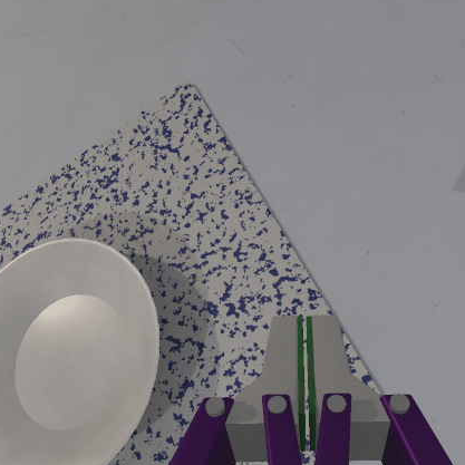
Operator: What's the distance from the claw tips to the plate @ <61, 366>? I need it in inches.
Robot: about 7.5 inches
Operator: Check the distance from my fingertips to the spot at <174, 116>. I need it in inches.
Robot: about 8.5 inches
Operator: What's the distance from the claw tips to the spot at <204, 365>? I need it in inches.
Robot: about 4.7 inches
